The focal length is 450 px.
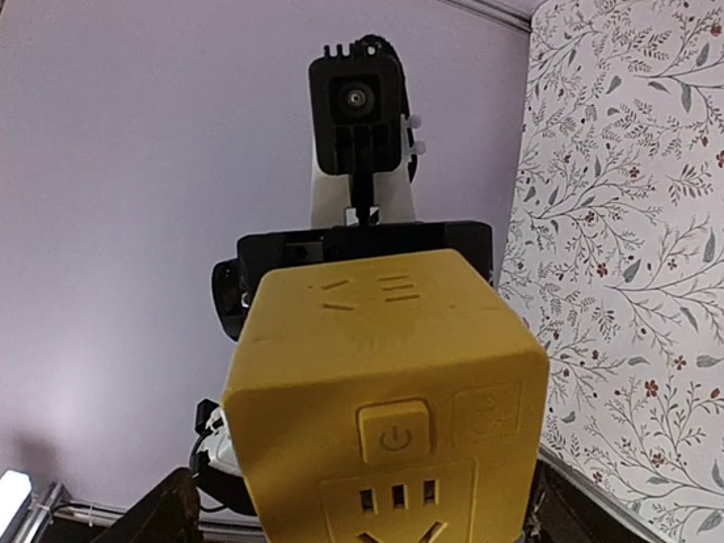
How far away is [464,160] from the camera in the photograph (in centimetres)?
74.5

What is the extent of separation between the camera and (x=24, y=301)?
585mm

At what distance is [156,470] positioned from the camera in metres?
0.68

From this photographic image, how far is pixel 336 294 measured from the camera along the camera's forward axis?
105mm

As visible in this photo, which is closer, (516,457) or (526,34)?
(516,457)

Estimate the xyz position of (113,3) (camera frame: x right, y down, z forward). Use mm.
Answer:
(-401, -432, 555)

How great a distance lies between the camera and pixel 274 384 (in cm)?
7.4

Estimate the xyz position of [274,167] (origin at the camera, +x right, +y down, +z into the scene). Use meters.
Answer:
(-0.133, -0.159, 0.664)

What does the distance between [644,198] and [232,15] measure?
25.45 inches

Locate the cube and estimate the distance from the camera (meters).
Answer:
[386,437], 0.075 meters

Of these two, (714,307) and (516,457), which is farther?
(714,307)

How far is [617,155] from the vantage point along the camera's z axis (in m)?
0.49

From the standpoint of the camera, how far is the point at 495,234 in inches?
30.74

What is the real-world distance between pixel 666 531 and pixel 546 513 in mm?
418

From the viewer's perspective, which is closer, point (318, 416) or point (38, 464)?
point (318, 416)

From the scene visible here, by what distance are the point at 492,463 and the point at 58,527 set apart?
0.90 meters

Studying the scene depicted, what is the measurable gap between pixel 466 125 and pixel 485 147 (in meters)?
0.05

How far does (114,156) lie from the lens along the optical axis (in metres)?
0.60
